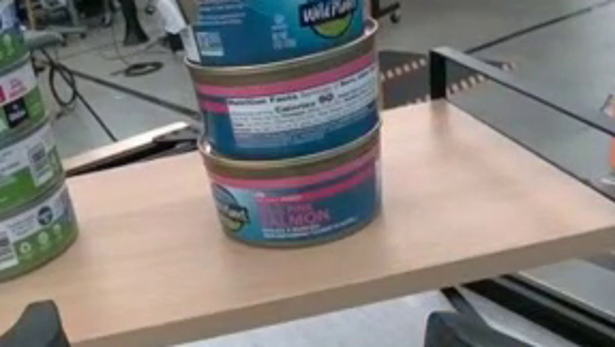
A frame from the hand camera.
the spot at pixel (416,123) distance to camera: 44cm.
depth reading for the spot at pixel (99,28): 512cm.
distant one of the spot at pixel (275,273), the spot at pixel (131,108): The spot at pixel (131,108).
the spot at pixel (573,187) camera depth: 34cm.
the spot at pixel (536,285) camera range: 51cm.
